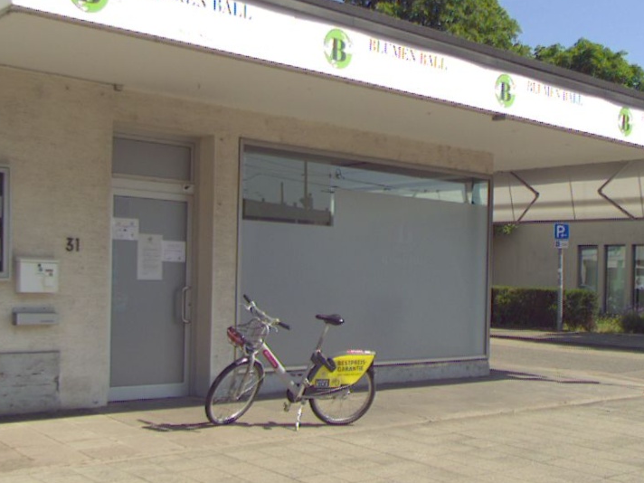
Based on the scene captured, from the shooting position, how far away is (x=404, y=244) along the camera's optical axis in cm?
1142

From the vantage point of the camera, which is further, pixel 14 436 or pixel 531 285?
pixel 531 285

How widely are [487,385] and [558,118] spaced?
3.36 m

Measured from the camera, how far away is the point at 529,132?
36.5 feet

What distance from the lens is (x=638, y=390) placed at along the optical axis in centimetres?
1174

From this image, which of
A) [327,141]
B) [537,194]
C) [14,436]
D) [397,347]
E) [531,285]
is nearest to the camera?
[14,436]

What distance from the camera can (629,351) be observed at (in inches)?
756

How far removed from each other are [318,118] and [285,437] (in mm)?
4074

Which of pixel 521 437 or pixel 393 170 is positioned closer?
pixel 521 437

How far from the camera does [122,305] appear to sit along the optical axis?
916cm

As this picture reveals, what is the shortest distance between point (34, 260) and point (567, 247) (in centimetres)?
2385

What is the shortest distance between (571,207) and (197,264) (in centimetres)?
660

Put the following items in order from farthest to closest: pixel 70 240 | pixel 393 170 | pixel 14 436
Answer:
pixel 393 170 > pixel 70 240 > pixel 14 436

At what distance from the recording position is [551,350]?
1833cm

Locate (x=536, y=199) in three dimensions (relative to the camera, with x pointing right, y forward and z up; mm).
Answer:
(3342, 14061, 617)

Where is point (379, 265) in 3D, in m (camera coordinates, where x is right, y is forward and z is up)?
(0.71, 11.15, -0.30)

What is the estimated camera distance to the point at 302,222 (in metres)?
10.3

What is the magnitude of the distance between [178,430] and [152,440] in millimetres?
423

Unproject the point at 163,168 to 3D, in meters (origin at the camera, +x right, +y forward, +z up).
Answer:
(-1.63, 9.26, 0.71)

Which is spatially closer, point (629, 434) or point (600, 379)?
point (629, 434)

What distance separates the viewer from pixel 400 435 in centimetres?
793

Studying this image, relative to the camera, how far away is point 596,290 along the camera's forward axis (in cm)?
2871

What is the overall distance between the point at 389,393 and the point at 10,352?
13.9 feet
